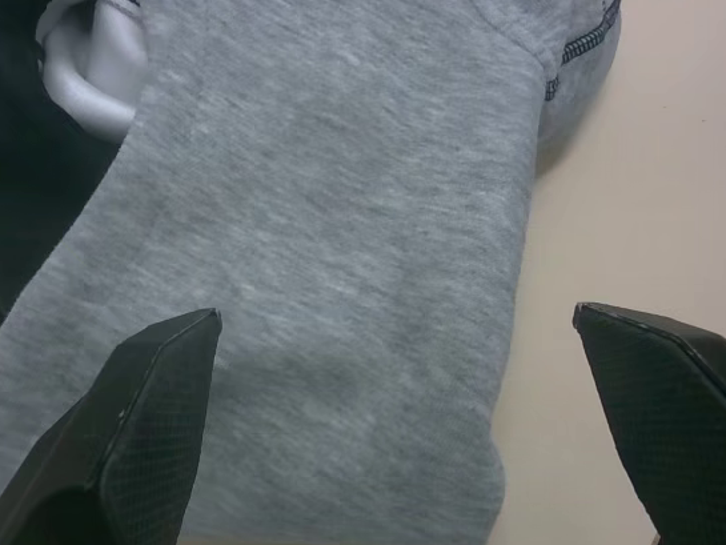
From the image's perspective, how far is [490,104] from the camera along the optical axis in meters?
0.163

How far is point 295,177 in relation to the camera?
0.458ft

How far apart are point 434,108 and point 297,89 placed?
4.2cm

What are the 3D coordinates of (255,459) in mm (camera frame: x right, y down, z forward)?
(-25, 43, 118)

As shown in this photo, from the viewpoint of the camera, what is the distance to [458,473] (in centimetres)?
12.4

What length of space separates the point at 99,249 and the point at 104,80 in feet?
0.181

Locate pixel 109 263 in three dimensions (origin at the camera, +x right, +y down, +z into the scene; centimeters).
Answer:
(-5.8, -0.2, 11.9)

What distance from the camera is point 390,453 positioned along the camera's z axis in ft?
0.402

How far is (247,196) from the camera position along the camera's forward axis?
5.26 inches

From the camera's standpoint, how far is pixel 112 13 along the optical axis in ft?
0.466

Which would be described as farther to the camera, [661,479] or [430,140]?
[430,140]

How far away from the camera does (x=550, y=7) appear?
0.561 ft

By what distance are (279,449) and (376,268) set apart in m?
0.051

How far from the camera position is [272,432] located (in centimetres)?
12.0

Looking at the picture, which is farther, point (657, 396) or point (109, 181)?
point (109, 181)

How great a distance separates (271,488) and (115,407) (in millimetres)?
65

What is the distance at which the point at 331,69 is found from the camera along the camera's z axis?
147 millimetres

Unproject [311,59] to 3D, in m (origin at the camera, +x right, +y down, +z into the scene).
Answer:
(-0.014, -0.059, 0.146)

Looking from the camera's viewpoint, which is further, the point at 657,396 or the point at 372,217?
the point at 372,217

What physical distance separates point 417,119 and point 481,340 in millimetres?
68

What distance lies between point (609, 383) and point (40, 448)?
0.086 metres
